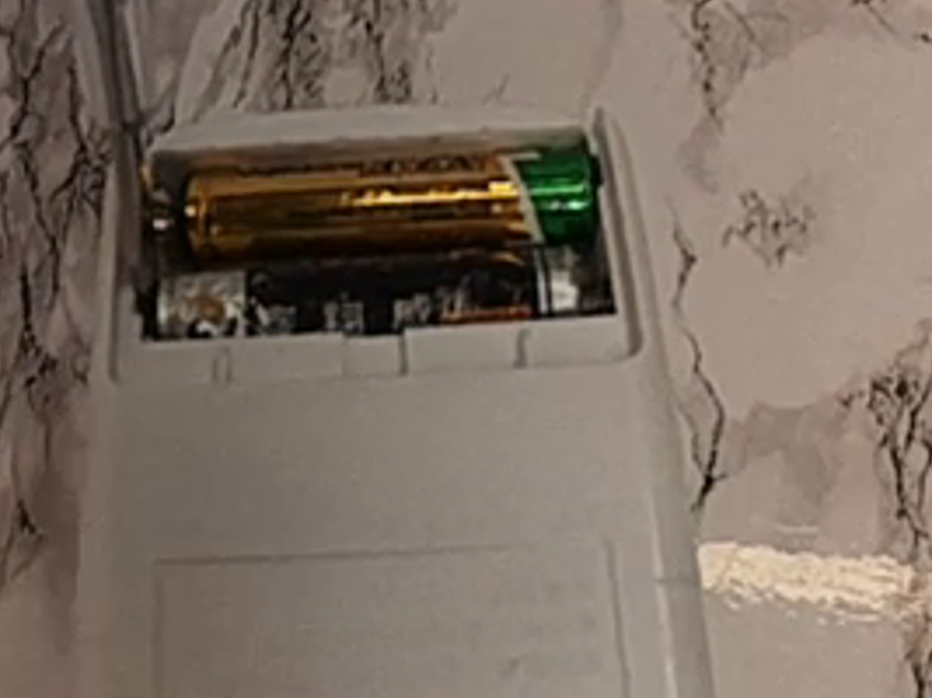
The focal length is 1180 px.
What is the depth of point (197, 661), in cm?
8.9
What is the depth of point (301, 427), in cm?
10.1
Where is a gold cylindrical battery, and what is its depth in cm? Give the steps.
Location: (343, 204)
Endpoints: (182, 212), (594, 194)
Size in the image = √((594 − 182)² + (212 − 194)²) = 412 px
True size ≈ 4.1 cm
Distance from the camera = focal length × true size / size in the image = 1180 × 4.1 / 412 = 11.7 cm
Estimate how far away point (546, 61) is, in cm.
24.9
